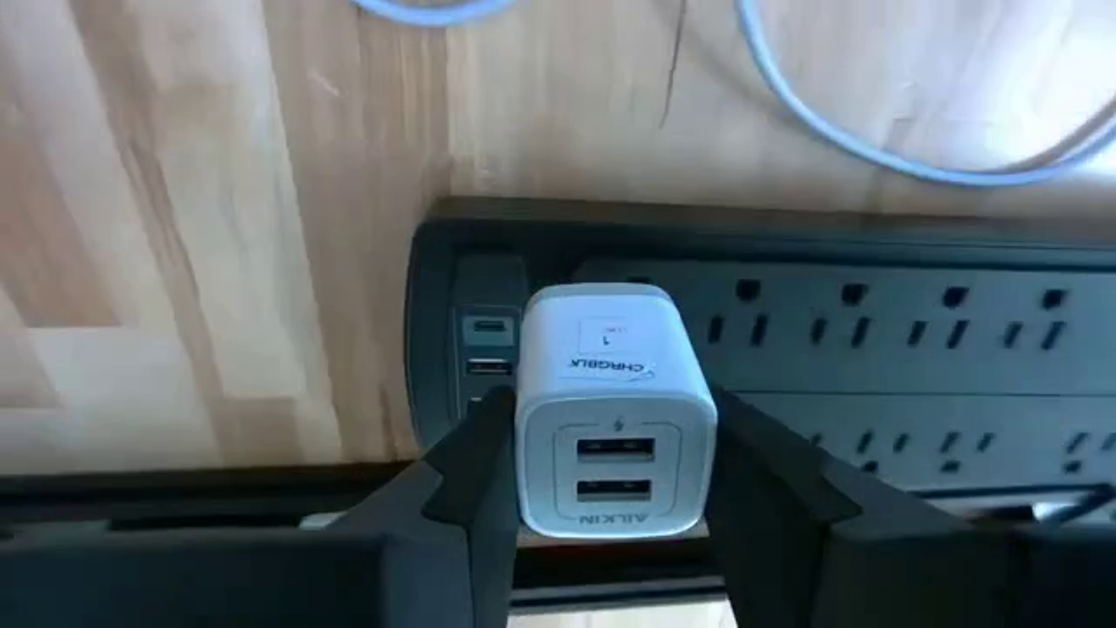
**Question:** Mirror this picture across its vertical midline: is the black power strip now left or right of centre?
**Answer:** Left

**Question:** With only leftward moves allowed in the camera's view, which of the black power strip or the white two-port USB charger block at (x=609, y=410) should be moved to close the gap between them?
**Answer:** The black power strip

